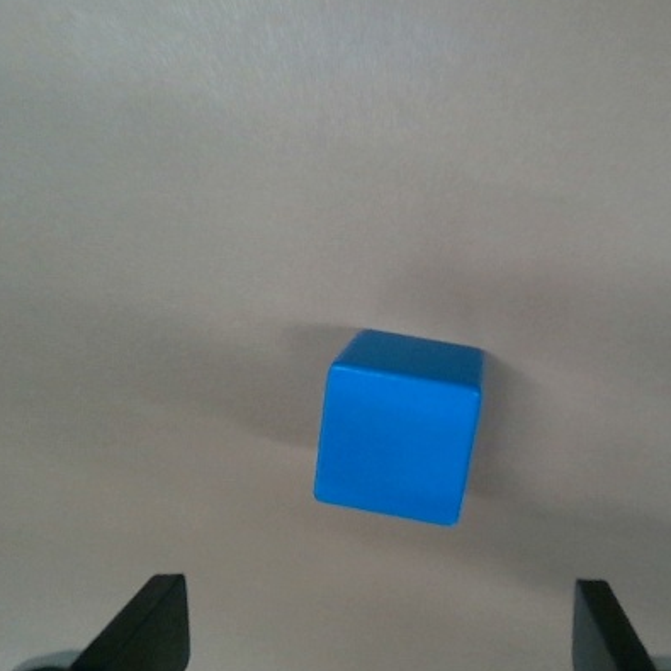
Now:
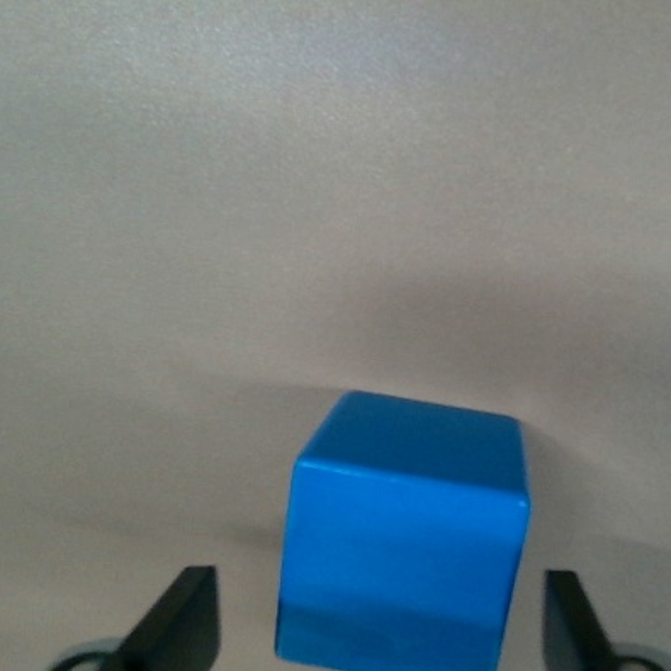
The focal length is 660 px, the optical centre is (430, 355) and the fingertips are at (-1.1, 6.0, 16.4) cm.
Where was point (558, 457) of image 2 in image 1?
[513, 378]
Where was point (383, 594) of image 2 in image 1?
[386, 454]
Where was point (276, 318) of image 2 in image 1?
[311, 278]
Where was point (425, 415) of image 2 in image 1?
[417, 344]
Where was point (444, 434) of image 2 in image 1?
[429, 356]
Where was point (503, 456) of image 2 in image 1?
[468, 369]
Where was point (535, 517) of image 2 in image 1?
[489, 410]
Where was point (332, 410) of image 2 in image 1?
[352, 339]
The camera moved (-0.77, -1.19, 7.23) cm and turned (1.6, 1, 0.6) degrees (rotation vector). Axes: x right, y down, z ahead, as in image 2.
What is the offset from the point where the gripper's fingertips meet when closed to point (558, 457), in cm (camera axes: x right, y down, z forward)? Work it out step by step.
Match in image 1: (513, 378)
Lens distortion: small
Corrected for the turn = (513, 378) rotated by (-1.6, -1, -0.6) degrees = (502, 396)
Parallax in y = 396 − 457 = -61 px
Pixels from centre = 396 − 355 = 41 px
Depth = (focal length × move down − pixels from centre × move ahead) / parallax = (660 × (-1.19) − 41 × 7.23) / (-61) = (-785.4 − 296.43) / (-61) = -1081.83 / (-61) = 17.7 cm
Right of the camera = (x − centre x) × depth / focal length = (558 − 430) × 17.7 / 660 = 3.4 cm
Down from the camera = (y − centre y) × depth / focal length = (457 − 355) × 17.7 / 660 = 2.7 cm
Offset = (right, down, depth) − fingertips = (3.4, 2.7, 17.7) − (-1.1, 6.0, 16.4) = (4.5, -3.3, 1.3) cm
Between the fingers? no
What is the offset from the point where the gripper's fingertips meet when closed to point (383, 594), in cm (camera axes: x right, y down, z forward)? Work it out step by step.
Match in image 1: (386, 454)
Lens distortion: small
Corrected for the turn = (386, 454) rotated by (-1.6, -1, -0.6) degrees = (375, 474)
Parallax in y = 474 − 594 = -120 px
Pixels from centre = 474 − 355 = 119 px
Depth = (focal length × move down − pixels from centre × move ahead) / parallax = (660 × (-1.19) − 119 × 7.23) / (-120) = (-785.4 − 860.37) / (-120) = -1645.77 / (-120) = 13.7 cm
Right of the camera = (x − centre x) × depth / focal length = (383 − 430) × 13.7 / 660 = -1.0 cm
Down from the camera = (y − centre y) × depth / focal length = (594 − 355) × 13.7 / 660 = 5.0 cm
Offset = (right, down, depth) − fingertips = (-1.0, 5.0, 13.7) − (-1.1, 6.0, 16.4) = (0.1, -1.0, -2.7) cm
Between the fingers? maybe
